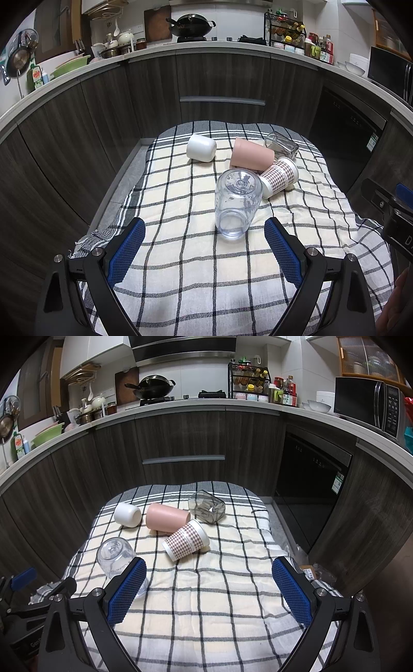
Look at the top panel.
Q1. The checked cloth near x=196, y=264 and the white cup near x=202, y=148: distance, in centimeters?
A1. ~26.6 cm.

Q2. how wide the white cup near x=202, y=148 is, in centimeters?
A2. ~7.3 cm.

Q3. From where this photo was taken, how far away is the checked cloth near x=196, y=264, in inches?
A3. ~9.6 in.

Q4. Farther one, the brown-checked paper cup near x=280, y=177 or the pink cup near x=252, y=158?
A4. The pink cup.

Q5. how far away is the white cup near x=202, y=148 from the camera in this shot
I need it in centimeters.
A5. ~39.3 cm.

